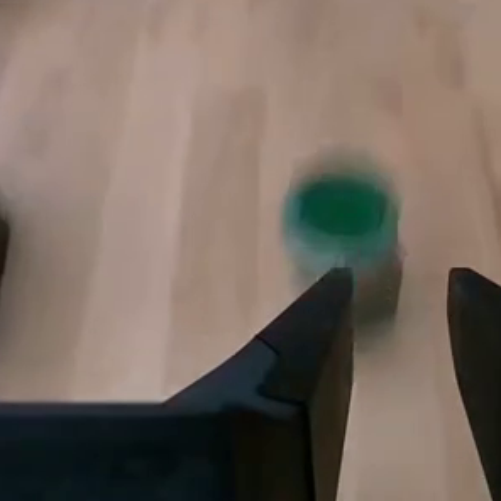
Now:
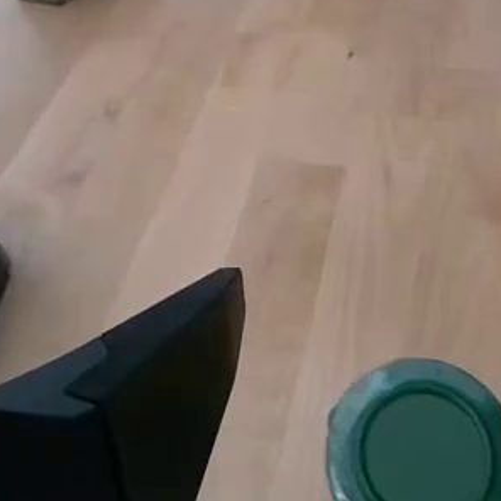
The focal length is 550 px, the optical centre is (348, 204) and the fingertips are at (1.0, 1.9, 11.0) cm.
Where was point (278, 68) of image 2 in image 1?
[192, 22]
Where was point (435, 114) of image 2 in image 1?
[331, 38]
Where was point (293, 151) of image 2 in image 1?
[220, 86]
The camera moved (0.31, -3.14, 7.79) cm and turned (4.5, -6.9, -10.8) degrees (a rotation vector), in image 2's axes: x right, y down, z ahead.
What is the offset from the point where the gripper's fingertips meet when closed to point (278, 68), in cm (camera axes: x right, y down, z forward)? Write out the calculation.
Match in image 1: (192, 22)
Lens distortion: small
With the camera's turn undone = (192, 22) rotated by (-4.5, 6.9, 10.8) degrees = (295, 54)
Shift in x = 295 - 278 = 17 px
Pixels from centre = 295 - 348 = -53 px
Depth = (focal length × move right - pixels from centre × move ahead) / shift = (550 × 0.31 - (-53) × 7.79) / 17 = (170.5 - (-412.87)) / 17 = 583.37 / 17 = 34.3 cm
Right of the camera = (x - centre x) × depth / focal length = (278 - 348) × 34.3 / 550 = -4.4 cm
Down from the camera = (y - centre y) × depth / focal length = (68 - 204) × 34.3 / 550 = -8.5 cm
From the fingertips = (right, down, depth) - fingertips = (-4.4, -8.5, 34.3) - (1.0, 1.9, 11.0) = (-5.4, -10.4, 23.3) cm
Between the fingers? no
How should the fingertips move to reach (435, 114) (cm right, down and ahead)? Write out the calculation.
Match in image 1: (331, 38)
Lens distortion: small
With the camera's turn undone = (331, 38) rotated by (-4.5, 6.9, 10.8) degrees = (424, 89)
Shift in y = 89 - 114 = -25 px
Pixels from centre = 89 - 204 = -115 px
Depth = (focal length × move down - pixels from centre × move ahead) / shift = (550 × (-3.14) - (-115) × 7.79) / (-25) = (-1727 - (-895.85)) / (-25) = -831.15 / (-25) = 33.2 cm
Right of the camera = (x - centre x) × depth / focal length = (435 - 348) × 33.2 / 550 = 5.3 cm
Down from the camera = (y - centre y) × depth / focal length = (114 - 204) × 33.2 / 550 = -5.4 cm
From the fingertips = (right, down, depth) - fingertips = (5.3, -5.4, 33.2) - (1.0, 1.9, 11.0) = (4.3, -7.3, 22.2) cm
Between the fingers? no
